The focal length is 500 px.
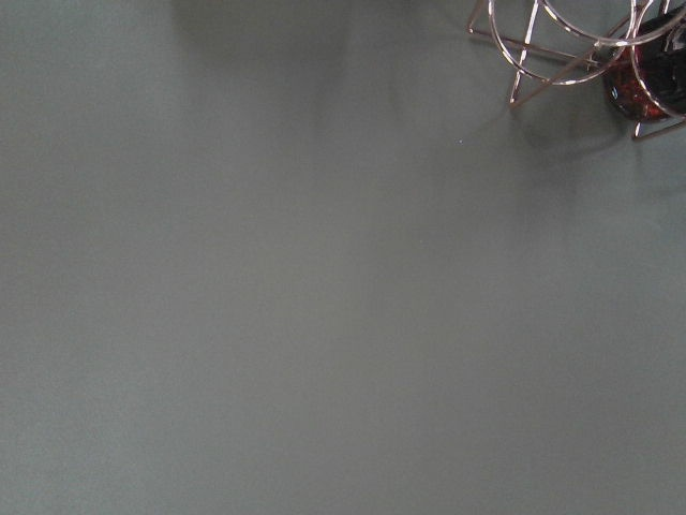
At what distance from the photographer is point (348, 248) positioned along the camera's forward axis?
35.5 centimetres

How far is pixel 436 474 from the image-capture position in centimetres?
36.1

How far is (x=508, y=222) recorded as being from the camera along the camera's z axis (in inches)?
14.07

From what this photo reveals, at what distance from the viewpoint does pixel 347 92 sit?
353 mm

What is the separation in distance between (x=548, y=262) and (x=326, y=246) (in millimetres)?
160

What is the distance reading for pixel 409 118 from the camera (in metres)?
0.354

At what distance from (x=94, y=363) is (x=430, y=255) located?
9.86 inches

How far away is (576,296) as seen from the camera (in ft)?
1.180

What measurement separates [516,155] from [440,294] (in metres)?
0.113

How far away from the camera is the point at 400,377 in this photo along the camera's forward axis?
35.8 cm

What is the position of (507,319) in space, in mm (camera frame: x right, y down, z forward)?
(118, 42, 359)

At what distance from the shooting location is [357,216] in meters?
0.355

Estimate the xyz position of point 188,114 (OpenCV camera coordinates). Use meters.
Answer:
(-0.109, -0.103, 0.351)

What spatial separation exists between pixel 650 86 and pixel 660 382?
20.8 cm

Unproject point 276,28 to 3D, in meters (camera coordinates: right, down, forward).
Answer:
(-0.047, -0.163, 0.351)

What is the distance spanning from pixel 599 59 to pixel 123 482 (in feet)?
1.486

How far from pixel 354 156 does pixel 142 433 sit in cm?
24.9

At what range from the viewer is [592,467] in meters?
0.363
